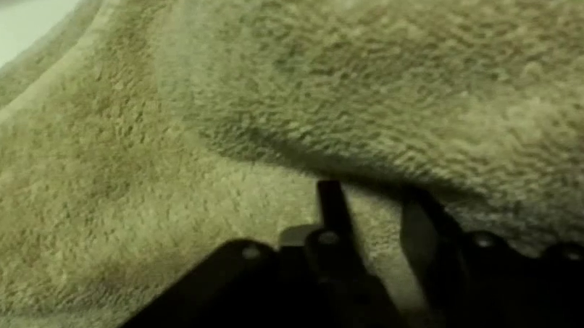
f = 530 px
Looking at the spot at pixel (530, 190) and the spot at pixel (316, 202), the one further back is the spot at pixel (316, 202).
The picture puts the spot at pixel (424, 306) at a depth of 144 millimeters.
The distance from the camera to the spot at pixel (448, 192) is 140 millimeters.
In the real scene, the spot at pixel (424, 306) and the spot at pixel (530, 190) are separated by 41 millimeters, point to point.
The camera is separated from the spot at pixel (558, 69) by 128 millimeters.
